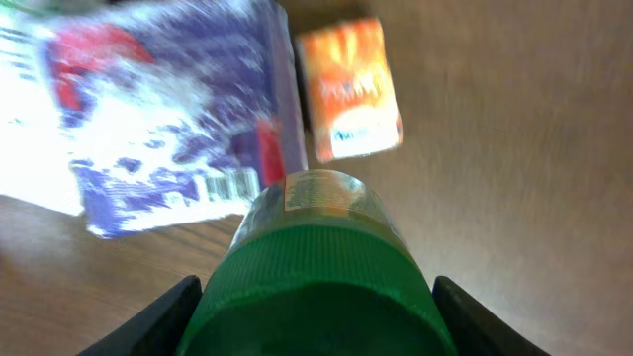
How far into the scene is pixel (466,61), counting from the camera (cm)? A rough figure will do.
21 centimeters
Say how far pixel (493,68) is from pixel (475,153). Give it in cm. A rough figure will do.
6 centimeters
Give me the depth of pixel (493,68). Give it in cm. A rough figure will do.
21 centimeters
Is the camera closer to pixel (271,322) than to pixel (481,255)?
Yes
